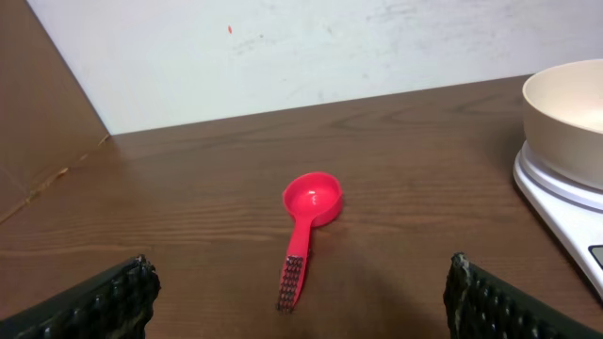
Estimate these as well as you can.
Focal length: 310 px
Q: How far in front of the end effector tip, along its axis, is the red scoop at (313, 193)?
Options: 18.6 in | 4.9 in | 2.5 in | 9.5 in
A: 9.5 in
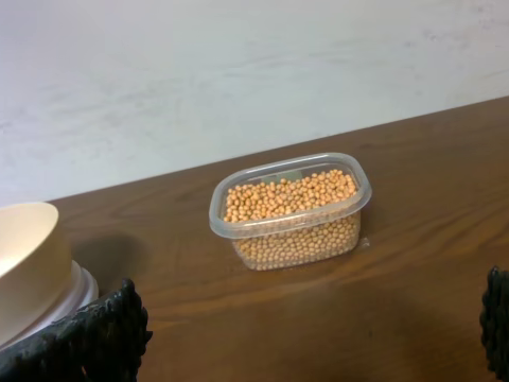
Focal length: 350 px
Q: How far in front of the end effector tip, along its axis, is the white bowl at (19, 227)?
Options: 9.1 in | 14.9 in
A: 9.1 in
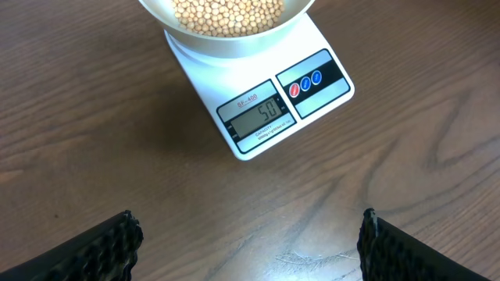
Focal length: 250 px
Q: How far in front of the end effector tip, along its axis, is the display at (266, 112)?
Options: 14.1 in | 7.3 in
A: 7.3 in
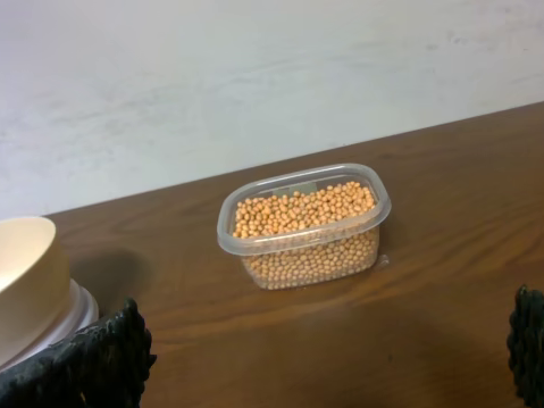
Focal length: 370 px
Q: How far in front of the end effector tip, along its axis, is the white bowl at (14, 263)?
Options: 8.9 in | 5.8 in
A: 8.9 in
